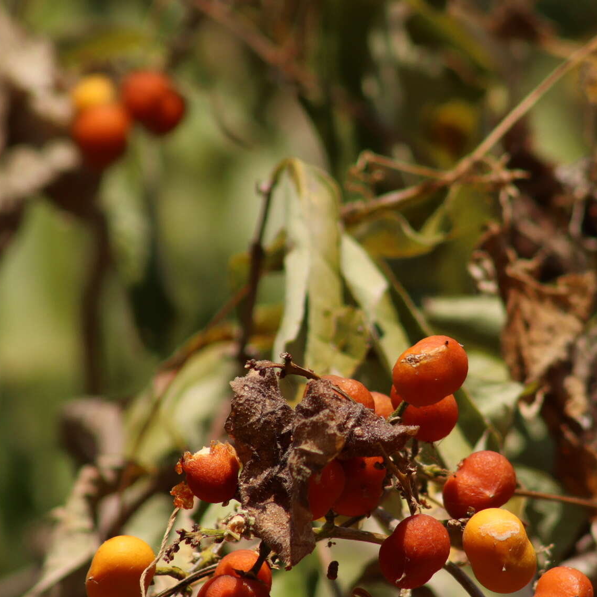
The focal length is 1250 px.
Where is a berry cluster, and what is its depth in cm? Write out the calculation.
Location: (361, 498)
Edges: (86, 580), (515, 486)
Apparent span = sqrt((515 - 86)^2 + (580 - 486)^2) = 439 px
Physical span ≈ 4.3 cm
Depth = focal length * physical span / apparent span = 1250 * 4.3 / 439 = 12.2 cm
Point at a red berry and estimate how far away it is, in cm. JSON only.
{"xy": [414, 552], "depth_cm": 11.9}
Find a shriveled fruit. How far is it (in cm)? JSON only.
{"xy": [499, 550], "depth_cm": 12.1}
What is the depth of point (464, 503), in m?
0.128
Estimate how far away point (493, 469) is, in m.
0.127
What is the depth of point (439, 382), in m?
0.123
